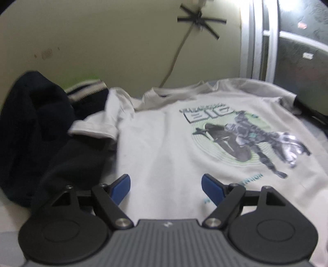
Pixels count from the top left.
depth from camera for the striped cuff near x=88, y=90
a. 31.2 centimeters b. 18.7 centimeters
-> a
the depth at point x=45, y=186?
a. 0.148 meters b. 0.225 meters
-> a
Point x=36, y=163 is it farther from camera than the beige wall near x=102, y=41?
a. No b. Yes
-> a
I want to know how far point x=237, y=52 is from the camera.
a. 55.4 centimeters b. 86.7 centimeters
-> a
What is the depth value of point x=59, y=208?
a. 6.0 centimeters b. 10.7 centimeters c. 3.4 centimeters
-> a
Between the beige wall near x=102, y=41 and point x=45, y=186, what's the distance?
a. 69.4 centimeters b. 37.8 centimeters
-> b
